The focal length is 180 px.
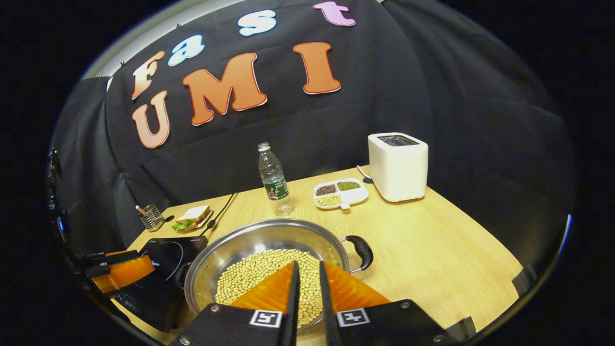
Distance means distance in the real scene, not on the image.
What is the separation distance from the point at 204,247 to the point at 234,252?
0.118 metres

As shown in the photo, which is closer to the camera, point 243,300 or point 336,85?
point 243,300

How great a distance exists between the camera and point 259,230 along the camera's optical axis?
0.327 meters

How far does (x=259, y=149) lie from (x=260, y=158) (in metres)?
0.026

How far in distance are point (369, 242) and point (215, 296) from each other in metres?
0.316

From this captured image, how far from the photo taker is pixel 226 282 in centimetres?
24.1

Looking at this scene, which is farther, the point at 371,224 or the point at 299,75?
the point at 299,75

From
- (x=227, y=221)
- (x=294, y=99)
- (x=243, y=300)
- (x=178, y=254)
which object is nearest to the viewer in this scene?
(x=243, y=300)

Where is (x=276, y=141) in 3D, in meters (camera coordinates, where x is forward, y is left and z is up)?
(0.766, 0.136, 0.156)

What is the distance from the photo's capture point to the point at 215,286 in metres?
0.228

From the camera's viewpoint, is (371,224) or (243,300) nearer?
(243,300)

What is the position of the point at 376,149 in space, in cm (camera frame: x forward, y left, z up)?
(45.0, -18.4, 7.5)

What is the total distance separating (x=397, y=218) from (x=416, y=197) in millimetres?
96

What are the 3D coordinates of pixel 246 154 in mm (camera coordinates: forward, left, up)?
(768, 274, 97)

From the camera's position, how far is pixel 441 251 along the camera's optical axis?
0.226 m

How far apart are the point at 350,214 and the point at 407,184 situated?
0.168m

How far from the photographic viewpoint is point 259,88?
26.19 inches

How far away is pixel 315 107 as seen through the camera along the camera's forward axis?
2.372ft

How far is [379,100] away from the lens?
0.710m

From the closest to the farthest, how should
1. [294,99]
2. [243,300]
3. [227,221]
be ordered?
[243,300], [227,221], [294,99]

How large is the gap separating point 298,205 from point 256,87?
0.576 metres

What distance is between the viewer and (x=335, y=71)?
65.9 centimetres

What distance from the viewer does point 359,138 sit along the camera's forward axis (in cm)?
77.7
